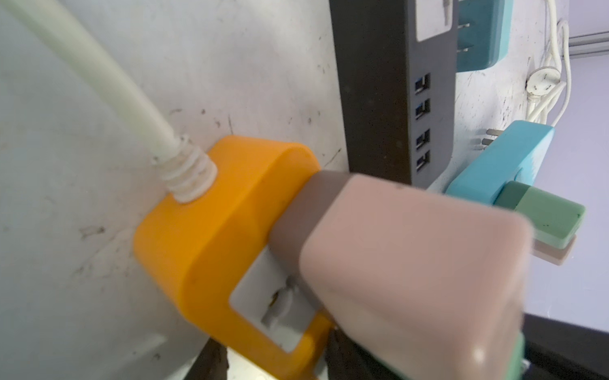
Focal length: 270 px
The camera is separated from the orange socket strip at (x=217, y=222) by 6 cm.
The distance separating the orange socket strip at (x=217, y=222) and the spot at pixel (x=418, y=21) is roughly 10 cm.
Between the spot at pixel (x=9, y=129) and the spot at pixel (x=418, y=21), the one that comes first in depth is the spot at pixel (x=9, y=129).
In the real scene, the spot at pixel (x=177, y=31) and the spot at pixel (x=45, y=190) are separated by 5 cm, point to point.
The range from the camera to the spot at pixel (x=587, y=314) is 56 cm.
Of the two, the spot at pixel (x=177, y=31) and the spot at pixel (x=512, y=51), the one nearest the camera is the spot at pixel (x=177, y=31).
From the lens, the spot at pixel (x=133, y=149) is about 7 cm away.
